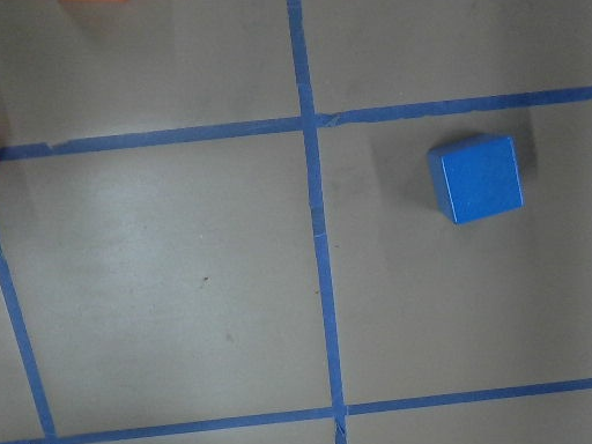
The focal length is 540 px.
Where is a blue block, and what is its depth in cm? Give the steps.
Location: (475, 169)
Edge pixels: (435, 188), (517, 167)
Span in the image = √((517 − 435)² + (188 − 167)²) = 85 px
True span ≈ 5.7 cm
Distance = focal length × true span ÷ span in the image = 540 × 5.7 ÷ 85 = 36.2 cm
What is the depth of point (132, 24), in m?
0.368
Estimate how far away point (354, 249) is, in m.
0.422
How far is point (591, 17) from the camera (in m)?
0.381
